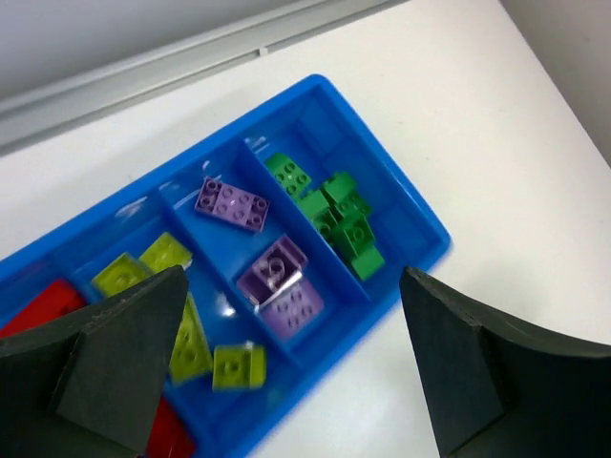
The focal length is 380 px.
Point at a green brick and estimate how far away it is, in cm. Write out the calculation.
Location: (239, 364)
Endpoints: (214, 368), (265, 368)
Size in the image = 265 - 214 = 51 px
Actual size ≈ 4.3 cm
Distance = focal length * actual size / size in the image = 380 * 4.3 / 51 = 32.0 cm
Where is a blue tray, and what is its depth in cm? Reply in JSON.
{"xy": [308, 123], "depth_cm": 38.0}
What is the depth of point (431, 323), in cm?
11.5
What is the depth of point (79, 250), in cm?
27.7
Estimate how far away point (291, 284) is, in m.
0.34
